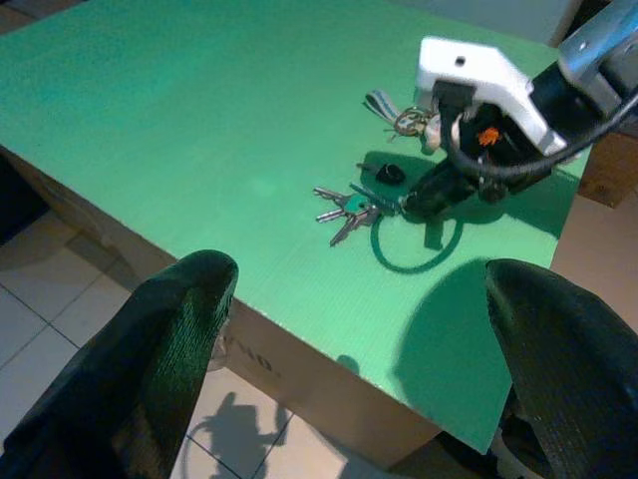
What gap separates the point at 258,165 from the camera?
0.34m

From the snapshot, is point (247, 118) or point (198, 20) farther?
point (198, 20)

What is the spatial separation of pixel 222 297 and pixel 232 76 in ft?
1.21

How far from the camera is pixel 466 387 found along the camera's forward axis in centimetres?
24.1

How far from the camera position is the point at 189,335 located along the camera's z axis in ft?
0.25

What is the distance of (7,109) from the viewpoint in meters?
0.37

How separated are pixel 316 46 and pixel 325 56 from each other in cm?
2.3

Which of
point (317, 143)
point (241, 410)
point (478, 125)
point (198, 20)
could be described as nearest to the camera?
point (478, 125)

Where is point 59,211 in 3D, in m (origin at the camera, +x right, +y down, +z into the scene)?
(-0.582, -0.067, 0.886)

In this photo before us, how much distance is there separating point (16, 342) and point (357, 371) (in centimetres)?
82.8

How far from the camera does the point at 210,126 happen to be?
0.36m

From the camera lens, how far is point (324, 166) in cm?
33.8

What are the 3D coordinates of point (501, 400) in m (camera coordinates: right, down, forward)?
(0.107, 0.094, 0.237)

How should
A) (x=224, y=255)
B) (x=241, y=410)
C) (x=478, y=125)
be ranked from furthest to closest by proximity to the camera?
(x=241, y=410) → (x=478, y=125) → (x=224, y=255)

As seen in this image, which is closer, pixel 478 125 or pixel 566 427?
pixel 566 427

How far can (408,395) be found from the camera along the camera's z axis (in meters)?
0.24

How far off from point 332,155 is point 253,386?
55.8 cm

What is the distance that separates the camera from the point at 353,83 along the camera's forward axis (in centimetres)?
40.6

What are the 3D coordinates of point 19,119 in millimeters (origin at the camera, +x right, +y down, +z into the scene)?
(-272, -110, 359)

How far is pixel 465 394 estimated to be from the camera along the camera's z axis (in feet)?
0.78

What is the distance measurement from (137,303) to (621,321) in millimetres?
84

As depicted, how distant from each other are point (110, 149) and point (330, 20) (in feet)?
0.99

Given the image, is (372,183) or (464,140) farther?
(372,183)
